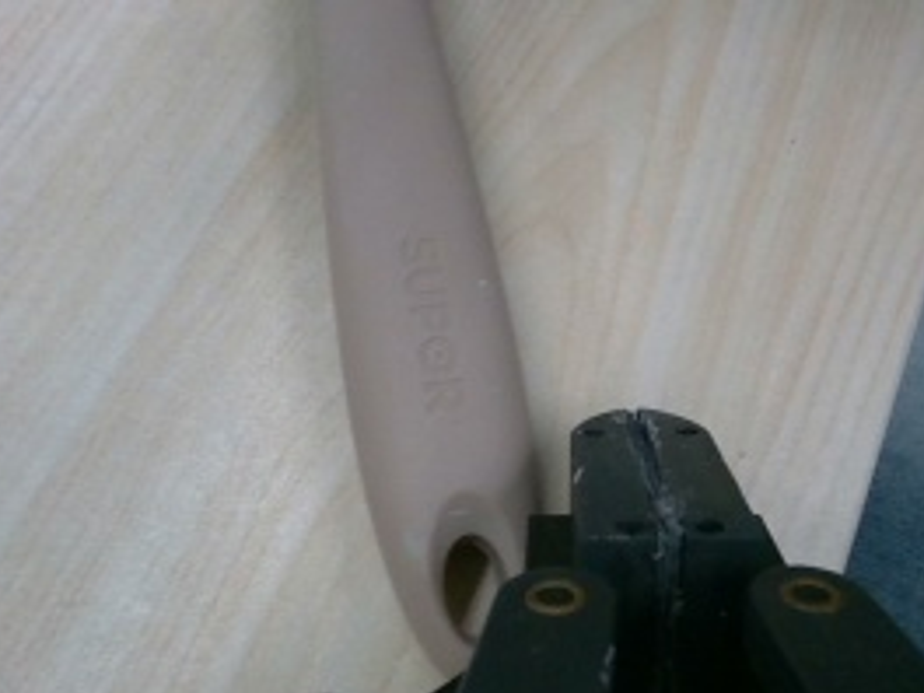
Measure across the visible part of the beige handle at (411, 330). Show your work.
Physical span ≈ 2.4 cm
Opposite edges: (340, 345), (504, 312)
Span in pixels = √((504 − 340)² + (345 − 312)²) = 167 px
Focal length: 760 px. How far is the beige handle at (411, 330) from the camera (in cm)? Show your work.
Depth = focal length × physical span / span in pixels = 760 × 2.4 / 167 = 10.9 cm
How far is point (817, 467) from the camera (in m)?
0.12
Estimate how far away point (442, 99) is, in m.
0.12
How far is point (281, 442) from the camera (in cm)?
11.1
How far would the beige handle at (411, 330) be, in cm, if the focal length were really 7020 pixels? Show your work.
Depth = focal length × physical span / span in pixels = 7020 × 2.4 / 167 = 100.9 cm
